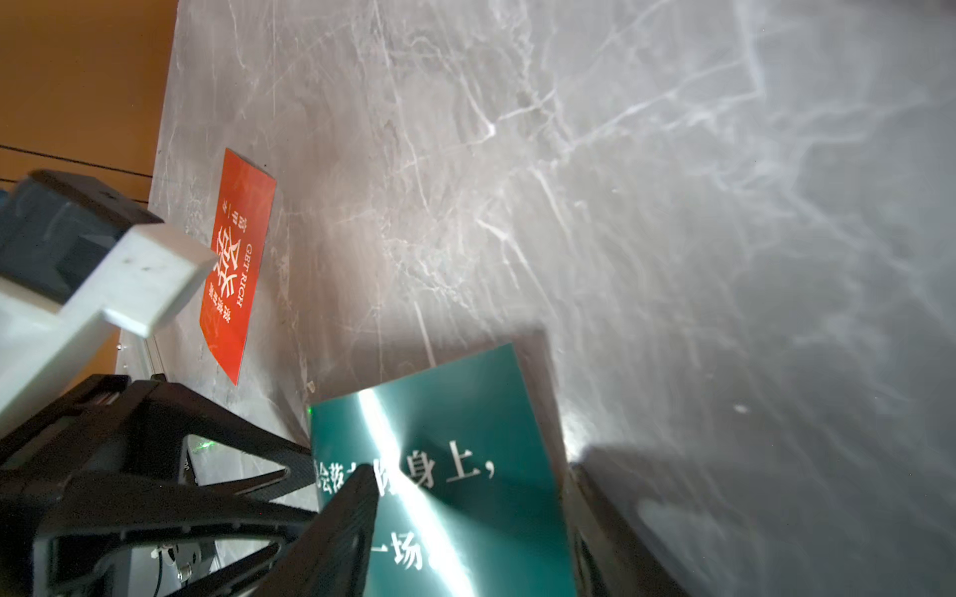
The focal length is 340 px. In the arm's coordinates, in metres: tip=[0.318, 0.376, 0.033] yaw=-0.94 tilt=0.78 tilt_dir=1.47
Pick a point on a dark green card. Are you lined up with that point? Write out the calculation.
Dark green card: at (469, 523)
Going straight down, the gripper lands at: (502, 459)
Offset right in the picture ≈ -0.011 m
Offset up in the picture ≈ -0.023 m
Picture right, in the arm's axes = (cos(yaw), sin(yaw)) = (cos(-0.94), sin(-0.94)) = (0.590, -0.808)
Picture up, in the arm's axes = (-sin(yaw), cos(yaw)) = (0.808, 0.590)
Move = offset right × picture right + offset up × picture up = -0.011 × (0.590, -0.808) + (-0.023) × (0.808, 0.590) = (-0.025, -0.005) m
Goal = tip + move = (0.318, 0.376) + (-0.025, -0.005) = (0.293, 0.371) m
Length of the move = √((-0.025)² + (-0.005)²) = 0.025 m
Lined up (within 0.02 m)? 0.025 ≥ 0.02, so no
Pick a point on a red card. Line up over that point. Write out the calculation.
Red card: at (247, 187)
Going straight down, the gripper lands at: (502, 459)
Offset right in the picture ≈ -0.201 m
Offset up in the picture ≈ 0.120 m
Picture right, in the arm's axes = (cos(yaw), sin(yaw)) = (cos(-0.94), sin(-0.94)) = (0.590, -0.808)
Picture up, in the arm's axes = (-sin(yaw), cos(yaw)) = (0.808, 0.590)
Move = offset right × picture right + offset up × picture up = -0.201 × (0.590, -0.808) + 0.120 × (0.808, 0.590) = (-0.022, 0.233) m
Goal = tip + move = (0.318, 0.376) + (-0.022, 0.233) = (0.296, 0.609) m
Length of the move = √((-0.022)² + 0.233²) = 0.234 m
Lined up before the move (within 0.02 m)? 0.234 ≥ 0.02, so no
